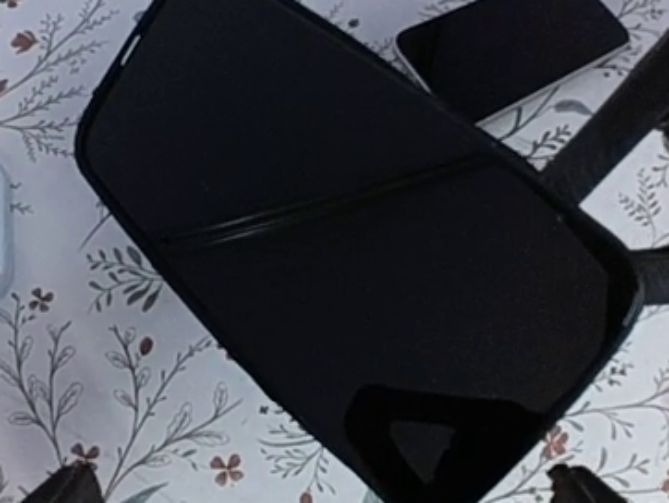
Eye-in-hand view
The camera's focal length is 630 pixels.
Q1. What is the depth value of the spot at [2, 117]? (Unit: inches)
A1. 11.9 in

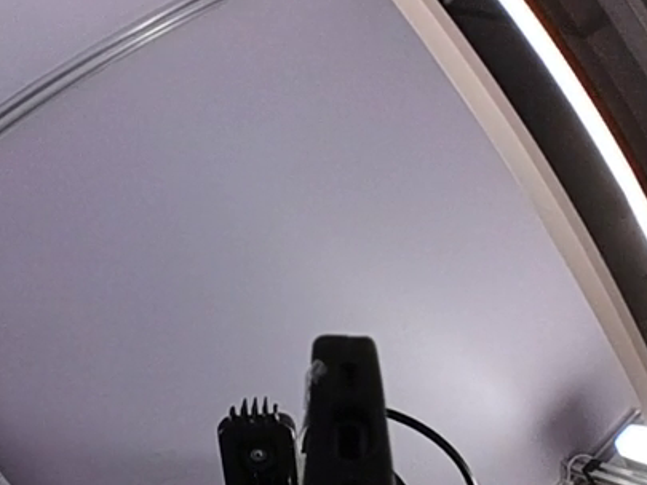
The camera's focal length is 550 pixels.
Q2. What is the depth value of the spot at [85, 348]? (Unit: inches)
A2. 27.8 in

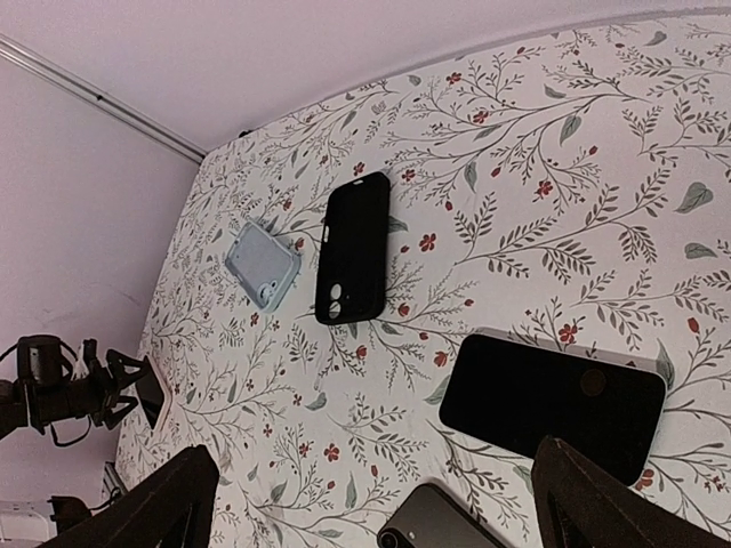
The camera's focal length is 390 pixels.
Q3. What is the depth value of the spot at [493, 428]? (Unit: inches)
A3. 9.1 in

